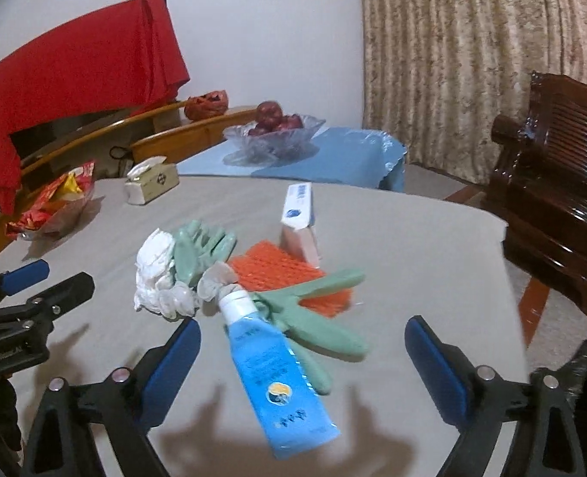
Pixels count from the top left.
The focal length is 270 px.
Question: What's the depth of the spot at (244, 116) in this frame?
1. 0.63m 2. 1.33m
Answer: 2

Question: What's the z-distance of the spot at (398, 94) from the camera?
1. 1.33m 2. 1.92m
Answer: 2

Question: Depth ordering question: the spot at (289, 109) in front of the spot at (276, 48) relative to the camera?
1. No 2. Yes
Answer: 1

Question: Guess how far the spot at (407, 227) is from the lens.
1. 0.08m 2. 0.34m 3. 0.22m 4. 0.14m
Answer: 2

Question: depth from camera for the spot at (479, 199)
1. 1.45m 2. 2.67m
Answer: 1

